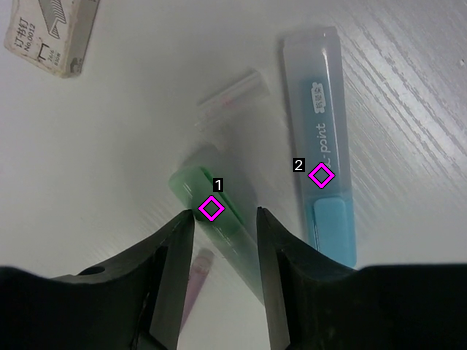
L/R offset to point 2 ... right: 0.04 metres
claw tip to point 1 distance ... 0.01 metres
